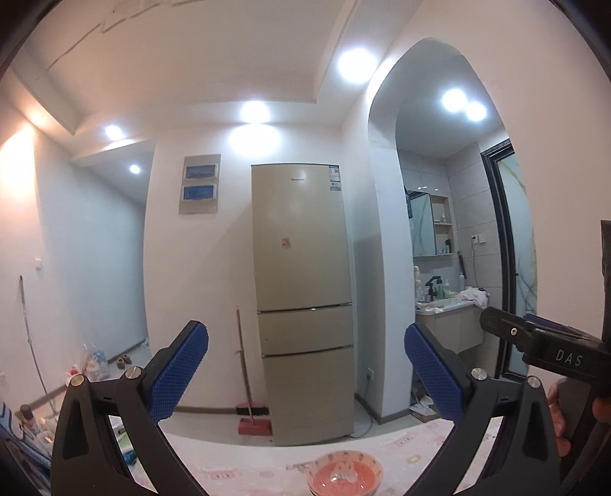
What depth would a depth sensor at the camera report for the spot at x=162, y=243?
(A) 0.74 m
(B) 1.56 m
(C) 1.07 m
(D) 0.51 m
(B)
Give me the depth of the spot at x=450, y=285.
(A) 0.80 m
(B) 0.51 m
(C) 1.24 m
(D) 1.94 m
(D)
What depth would a depth sensor at the camera report for the spot at x=470, y=140?
(A) 12.80 m
(B) 1.69 m
(C) 3.32 m
(D) 6.51 m
(B)
Which has the lower depth value, the spot at x=154, y=85 or the spot at x=236, y=119?
(A) the spot at x=236, y=119
(B) the spot at x=154, y=85
(B)
How far back from the lens is the spot at x=275, y=223?
(A) 0.31 m
(B) 0.61 m
(C) 1.23 m
(D) 0.15 m
(C)
